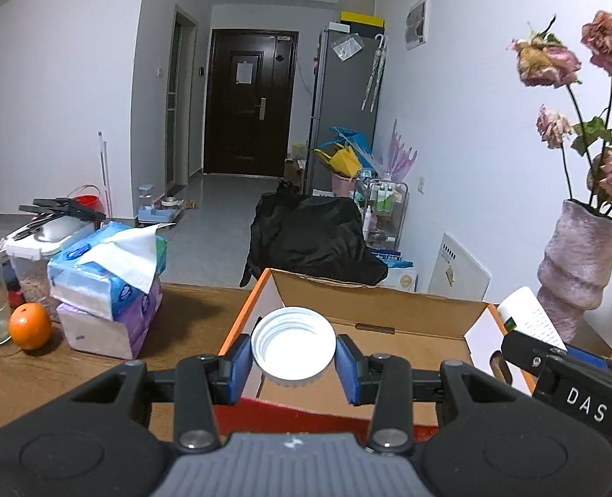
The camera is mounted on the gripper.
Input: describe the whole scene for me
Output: A black gripper with blue pads is holding a white lid-like disc over an open box on a wooden table. Tissue packs and an orange piece of fruit are on the left, and a vase of drooping pink flowers is on the right. Behind the table there's a black bag, a tall grey fridge and a dark door at the end of a hallway.
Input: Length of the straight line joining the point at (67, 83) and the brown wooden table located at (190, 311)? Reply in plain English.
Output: Just about 2.72 metres.
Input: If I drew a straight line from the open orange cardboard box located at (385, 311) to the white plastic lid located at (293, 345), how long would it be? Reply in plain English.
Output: ~0.33 metres
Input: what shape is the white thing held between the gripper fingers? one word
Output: Round
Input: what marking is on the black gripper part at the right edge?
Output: White letters reading "DAS"
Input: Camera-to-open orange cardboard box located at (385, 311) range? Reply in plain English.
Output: 0.45 metres from the camera.
